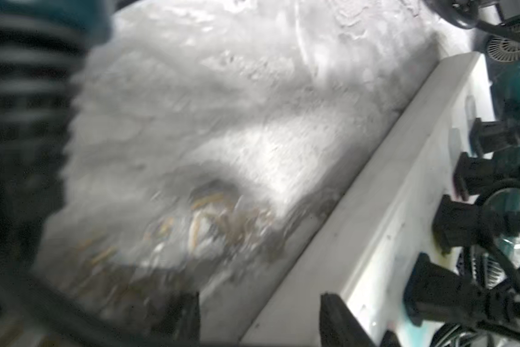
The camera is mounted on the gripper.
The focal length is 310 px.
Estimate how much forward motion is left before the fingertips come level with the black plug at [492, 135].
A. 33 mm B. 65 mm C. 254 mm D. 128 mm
D.
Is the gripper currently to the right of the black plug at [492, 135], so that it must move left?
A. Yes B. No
B.
